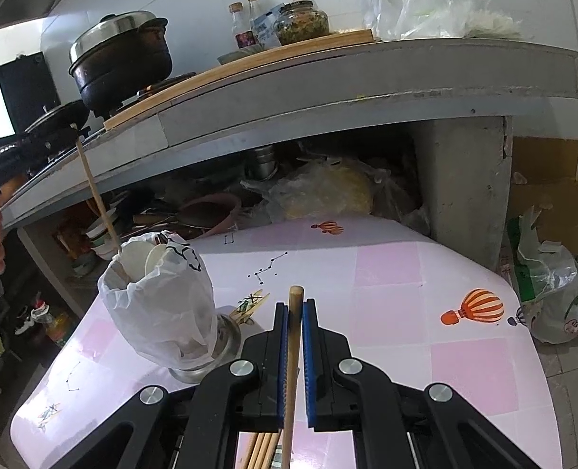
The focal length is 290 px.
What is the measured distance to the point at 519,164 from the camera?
73.6cm

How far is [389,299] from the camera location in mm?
359

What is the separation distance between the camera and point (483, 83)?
10.08 inches

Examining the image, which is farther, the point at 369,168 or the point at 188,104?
the point at 369,168

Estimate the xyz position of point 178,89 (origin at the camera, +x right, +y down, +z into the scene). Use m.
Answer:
(-0.157, -0.206, 0.358)

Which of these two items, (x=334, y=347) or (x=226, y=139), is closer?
(x=334, y=347)

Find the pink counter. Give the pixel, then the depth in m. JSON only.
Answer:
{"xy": [415, 269], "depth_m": 0.388}

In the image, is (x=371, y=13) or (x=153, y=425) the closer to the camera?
(x=153, y=425)

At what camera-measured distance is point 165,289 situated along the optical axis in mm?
259

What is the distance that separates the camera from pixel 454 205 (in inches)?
16.19

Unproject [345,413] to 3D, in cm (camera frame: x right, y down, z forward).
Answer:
(1.4, 4.5, 6.3)

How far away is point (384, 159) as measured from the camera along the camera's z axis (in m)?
0.668

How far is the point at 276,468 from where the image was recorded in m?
0.218

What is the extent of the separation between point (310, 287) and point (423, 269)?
16.8cm

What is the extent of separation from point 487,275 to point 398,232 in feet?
0.551

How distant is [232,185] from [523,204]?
840mm

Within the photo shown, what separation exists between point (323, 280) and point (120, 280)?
0.915 feet

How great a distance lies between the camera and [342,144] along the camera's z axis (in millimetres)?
693
